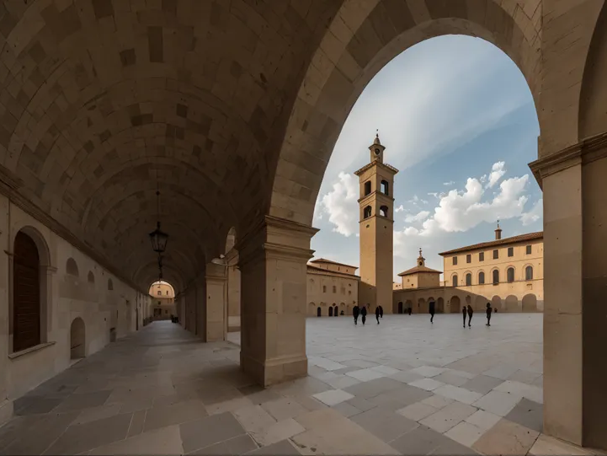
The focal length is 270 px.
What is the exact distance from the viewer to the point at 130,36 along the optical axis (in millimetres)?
4818

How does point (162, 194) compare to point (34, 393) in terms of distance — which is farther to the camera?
point (162, 194)

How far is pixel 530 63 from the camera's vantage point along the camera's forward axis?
11.8ft

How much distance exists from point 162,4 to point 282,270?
17.2 ft

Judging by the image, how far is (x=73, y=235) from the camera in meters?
7.95

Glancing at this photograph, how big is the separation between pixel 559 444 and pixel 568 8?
16.2 feet

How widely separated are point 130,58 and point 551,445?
8.67m

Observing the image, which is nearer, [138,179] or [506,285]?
[138,179]

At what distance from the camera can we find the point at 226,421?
3920 mm

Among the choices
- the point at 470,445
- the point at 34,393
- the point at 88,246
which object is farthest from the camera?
the point at 88,246

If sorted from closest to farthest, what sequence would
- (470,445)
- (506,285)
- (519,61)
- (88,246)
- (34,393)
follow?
(470,445), (519,61), (34,393), (88,246), (506,285)

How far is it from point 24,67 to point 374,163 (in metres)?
43.4

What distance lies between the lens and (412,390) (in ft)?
16.4

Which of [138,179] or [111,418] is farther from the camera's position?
[138,179]

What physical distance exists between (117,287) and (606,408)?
18.0m

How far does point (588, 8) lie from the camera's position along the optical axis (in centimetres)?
297

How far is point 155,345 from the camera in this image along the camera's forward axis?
1202cm

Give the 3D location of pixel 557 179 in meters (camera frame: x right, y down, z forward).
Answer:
(3.07, -0.58, 3.29)

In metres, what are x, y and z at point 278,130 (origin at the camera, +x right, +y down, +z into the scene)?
(-0.54, -2.06, 5.71)

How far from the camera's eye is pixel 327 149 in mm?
6107

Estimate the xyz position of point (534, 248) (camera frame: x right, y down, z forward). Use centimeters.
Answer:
(3400, 296, 4015)

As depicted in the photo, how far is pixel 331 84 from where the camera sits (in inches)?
204

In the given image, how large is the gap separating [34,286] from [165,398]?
14.5 feet
